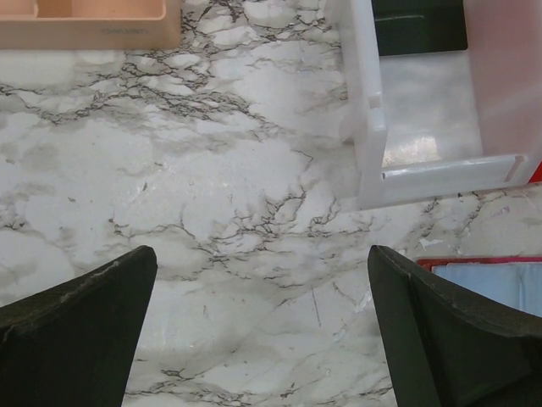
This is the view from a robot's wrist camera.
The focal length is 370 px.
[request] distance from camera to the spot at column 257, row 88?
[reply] about 28.1 centimetres
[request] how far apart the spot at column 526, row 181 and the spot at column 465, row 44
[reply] about 11.4 centimetres
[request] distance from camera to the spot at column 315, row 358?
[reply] about 27.5 centimetres
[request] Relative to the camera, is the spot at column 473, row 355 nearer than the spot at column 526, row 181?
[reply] yes
